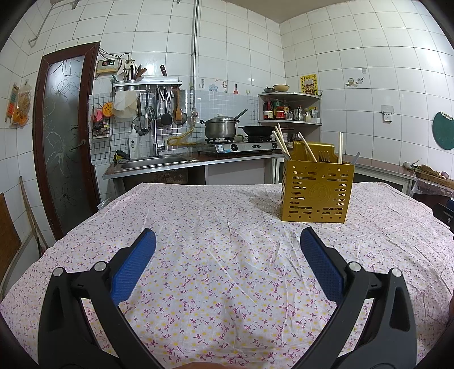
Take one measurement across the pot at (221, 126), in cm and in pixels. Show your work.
Real size ≈ 18.0 cm
Opposite edges: (223, 115), (227, 138)
Size in pixels = √((227 - 223)² + (138 - 115)²) = 23 px
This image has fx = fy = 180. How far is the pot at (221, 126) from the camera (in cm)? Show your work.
Depth = focal length · real size / size in pixels = 180 · 18.0 / 23 = 140.9 cm
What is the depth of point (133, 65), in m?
1.06
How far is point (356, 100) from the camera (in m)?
1.33
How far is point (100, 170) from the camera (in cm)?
121.3
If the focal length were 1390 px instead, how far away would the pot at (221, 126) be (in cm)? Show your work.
Depth = focal length · real size / size in pixels = 1390 · 18.0 / 23 = 1087.8 cm
